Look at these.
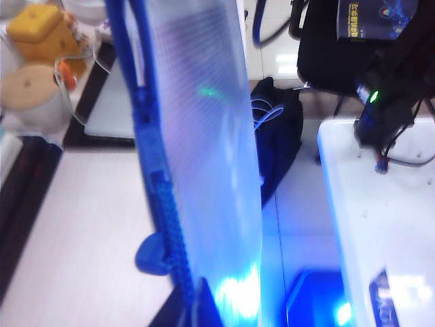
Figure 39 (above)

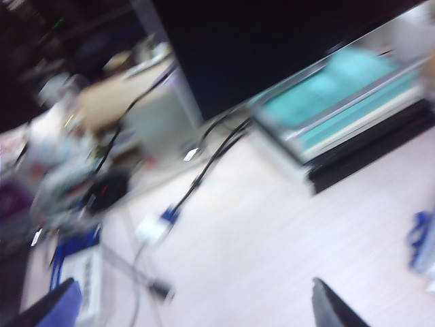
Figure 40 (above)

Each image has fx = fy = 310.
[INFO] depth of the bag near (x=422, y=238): 0.445 m
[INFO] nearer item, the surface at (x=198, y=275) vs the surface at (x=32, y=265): the surface at (x=198, y=275)
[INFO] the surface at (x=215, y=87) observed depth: 0.453 m
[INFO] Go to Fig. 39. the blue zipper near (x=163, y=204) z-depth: 0.084 m
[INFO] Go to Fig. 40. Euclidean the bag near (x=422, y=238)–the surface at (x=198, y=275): 0.337 m
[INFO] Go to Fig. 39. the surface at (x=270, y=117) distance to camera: 1.049 m
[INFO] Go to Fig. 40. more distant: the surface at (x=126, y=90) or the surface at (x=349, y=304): the surface at (x=126, y=90)
